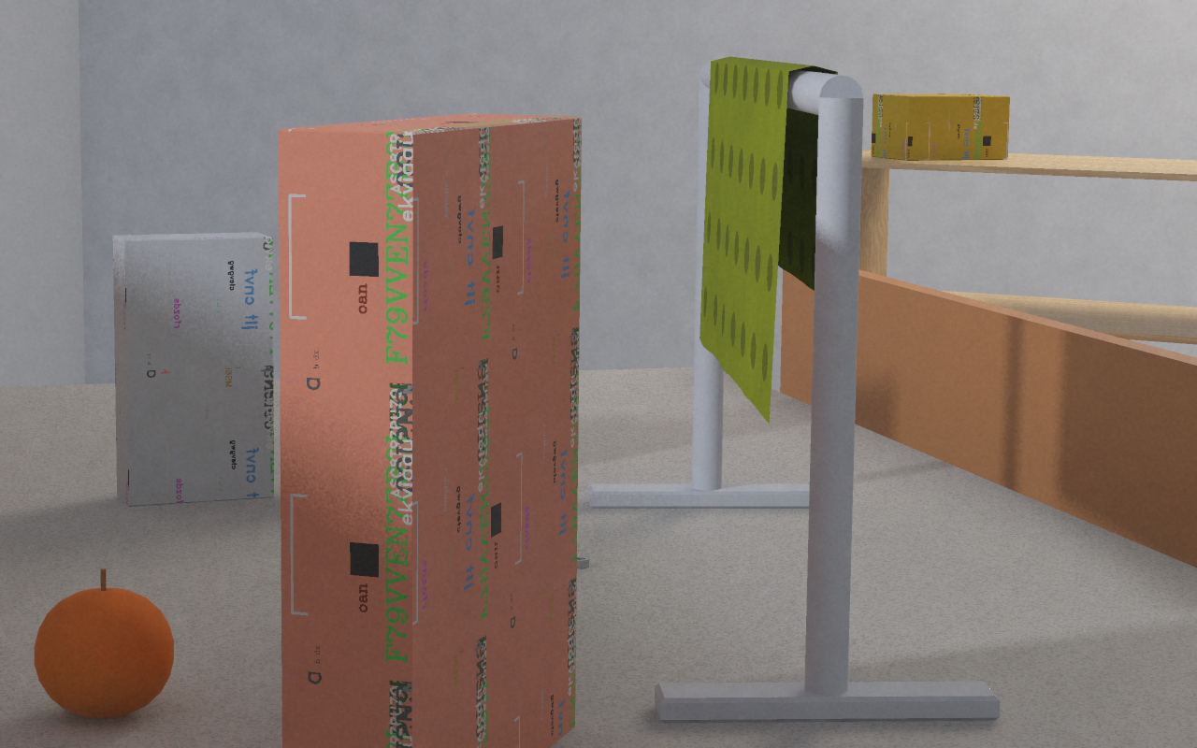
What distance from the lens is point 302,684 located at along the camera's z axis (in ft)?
3.13

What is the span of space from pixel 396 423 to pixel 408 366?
23 mm

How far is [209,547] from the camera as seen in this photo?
1511 millimetres

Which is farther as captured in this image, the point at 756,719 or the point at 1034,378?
the point at 1034,378

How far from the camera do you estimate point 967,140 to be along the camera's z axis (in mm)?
2658

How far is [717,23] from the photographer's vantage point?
180.87 inches

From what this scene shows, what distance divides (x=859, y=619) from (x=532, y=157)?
1.386 ft

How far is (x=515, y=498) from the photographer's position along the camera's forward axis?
1038mm

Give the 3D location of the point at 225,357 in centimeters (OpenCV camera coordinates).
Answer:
(-25.0, -1.1, 164.5)

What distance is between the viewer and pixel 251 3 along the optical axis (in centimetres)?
509.6

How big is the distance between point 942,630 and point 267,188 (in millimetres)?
3943

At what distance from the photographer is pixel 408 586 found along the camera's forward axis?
0.93m

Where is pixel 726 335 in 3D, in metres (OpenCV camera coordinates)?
(0.073, -0.022, 1.410)

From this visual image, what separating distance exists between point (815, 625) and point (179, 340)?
63.3 cm

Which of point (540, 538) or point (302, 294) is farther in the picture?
point (540, 538)

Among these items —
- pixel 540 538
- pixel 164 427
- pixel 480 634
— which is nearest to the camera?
pixel 480 634

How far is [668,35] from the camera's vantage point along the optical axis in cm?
464.6
